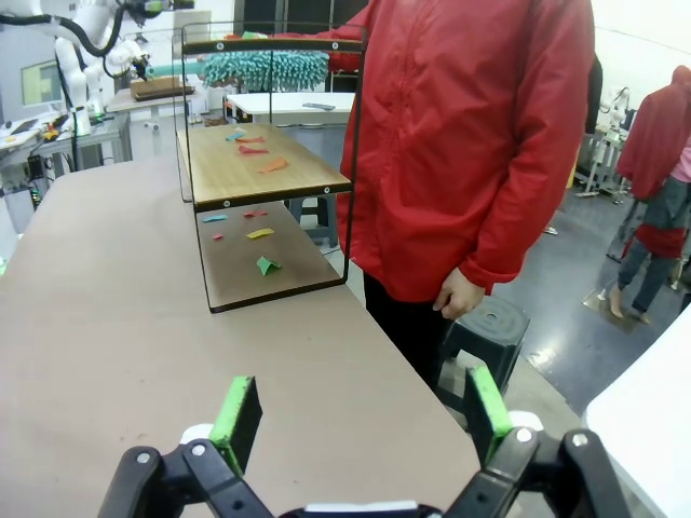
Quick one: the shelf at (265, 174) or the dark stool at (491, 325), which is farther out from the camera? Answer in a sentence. The dark stool is further away.
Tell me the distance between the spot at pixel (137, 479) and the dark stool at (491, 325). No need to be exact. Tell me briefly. Best guess: 122 cm.
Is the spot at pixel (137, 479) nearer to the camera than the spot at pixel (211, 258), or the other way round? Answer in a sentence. The spot at pixel (137, 479) is closer.
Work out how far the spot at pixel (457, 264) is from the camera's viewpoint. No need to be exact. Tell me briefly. 64 cm or so.
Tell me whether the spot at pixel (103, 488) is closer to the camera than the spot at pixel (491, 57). yes
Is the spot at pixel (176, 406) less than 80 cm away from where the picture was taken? yes
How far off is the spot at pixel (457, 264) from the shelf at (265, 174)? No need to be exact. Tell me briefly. Close to 34 cm.
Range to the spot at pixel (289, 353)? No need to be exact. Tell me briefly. About 46 cm.
